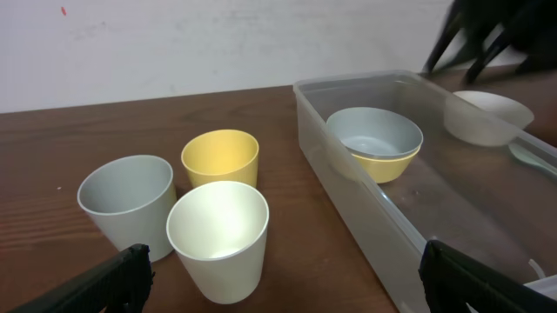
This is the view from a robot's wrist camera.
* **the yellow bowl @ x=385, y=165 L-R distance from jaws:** 121 mm to the right.
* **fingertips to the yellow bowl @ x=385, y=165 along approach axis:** 215 mm.
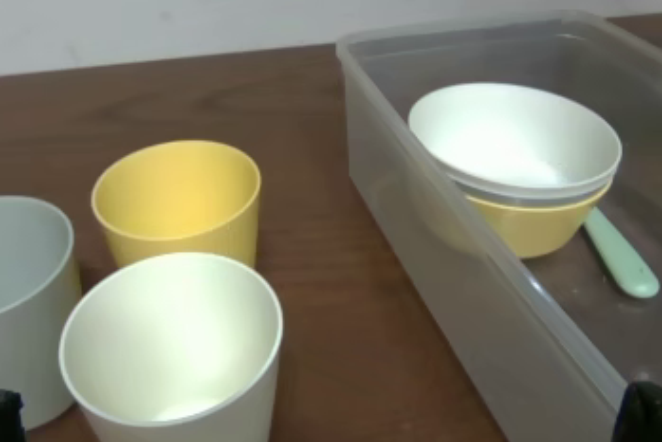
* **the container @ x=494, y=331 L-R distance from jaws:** 76 mm to the right.
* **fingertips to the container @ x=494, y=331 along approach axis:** 130 mm.
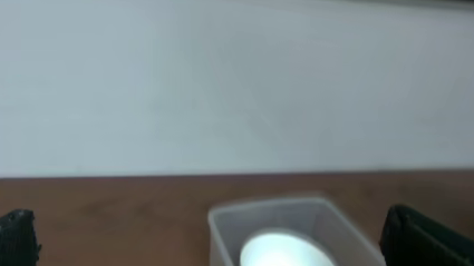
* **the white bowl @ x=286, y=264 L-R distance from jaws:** 110 mm to the right.
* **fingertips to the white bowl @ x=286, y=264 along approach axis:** 256 mm.
